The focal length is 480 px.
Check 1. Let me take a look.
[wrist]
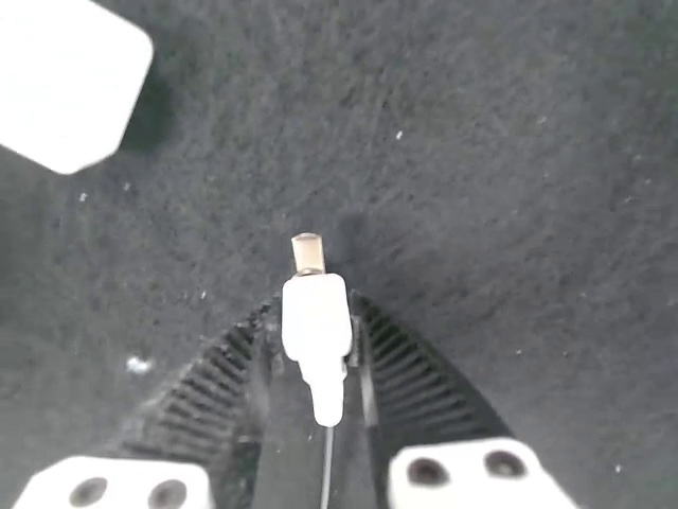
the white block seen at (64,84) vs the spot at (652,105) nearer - The white block seen at (64,84)
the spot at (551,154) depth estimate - 11.4 cm
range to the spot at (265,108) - 10.9 cm
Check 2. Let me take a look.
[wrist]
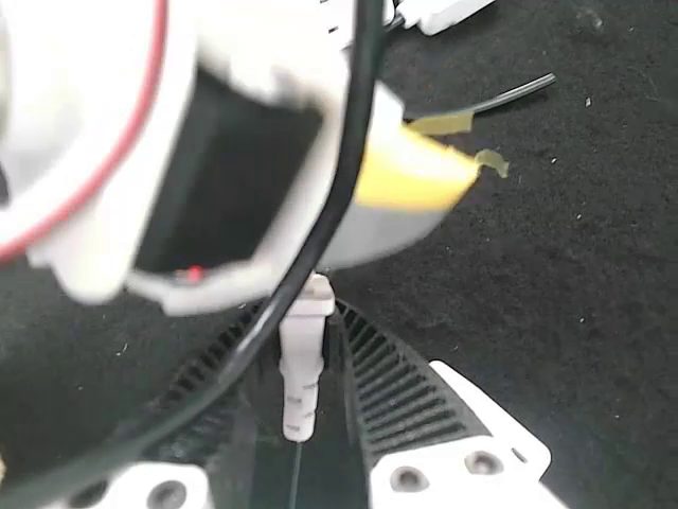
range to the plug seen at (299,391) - 12.4 cm
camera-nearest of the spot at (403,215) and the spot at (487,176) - The spot at (403,215)
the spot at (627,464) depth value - 17.4 cm
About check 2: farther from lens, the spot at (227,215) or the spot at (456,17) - The spot at (456,17)
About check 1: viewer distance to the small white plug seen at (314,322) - 10.9 cm
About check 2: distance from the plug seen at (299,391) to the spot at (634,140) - 20.1 cm
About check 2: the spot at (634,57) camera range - 24.5 cm
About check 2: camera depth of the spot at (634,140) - 22.6 cm
